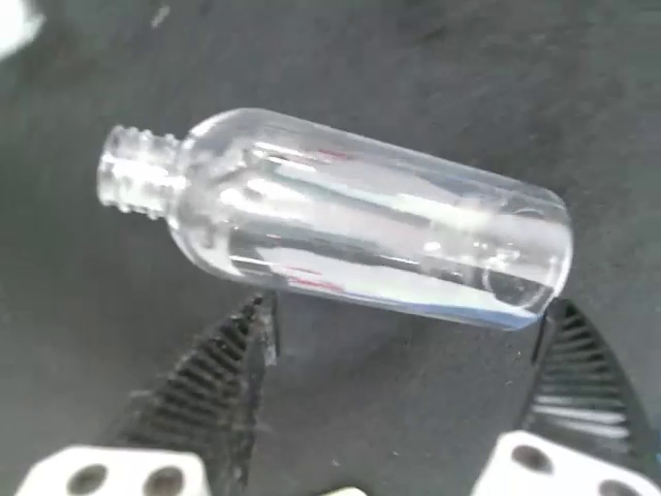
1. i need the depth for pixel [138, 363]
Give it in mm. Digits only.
164
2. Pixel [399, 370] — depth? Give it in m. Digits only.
0.188
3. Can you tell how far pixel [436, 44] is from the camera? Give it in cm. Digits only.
12.7
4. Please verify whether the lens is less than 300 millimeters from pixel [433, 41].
Yep.
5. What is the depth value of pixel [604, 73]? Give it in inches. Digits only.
5.5
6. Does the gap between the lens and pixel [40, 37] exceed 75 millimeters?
Yep.
